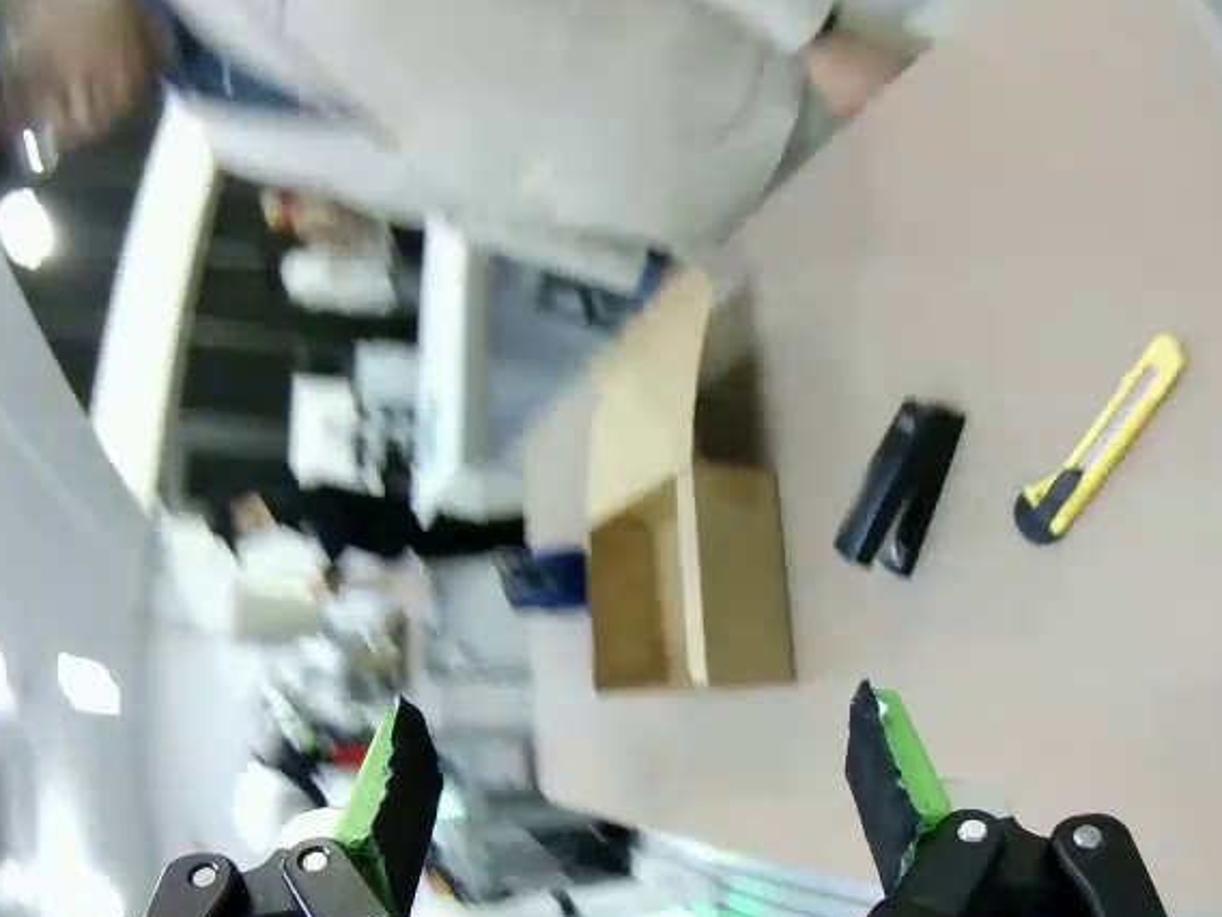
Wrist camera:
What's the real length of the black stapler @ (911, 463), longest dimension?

109 mm.

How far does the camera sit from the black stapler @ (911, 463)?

484 mm.

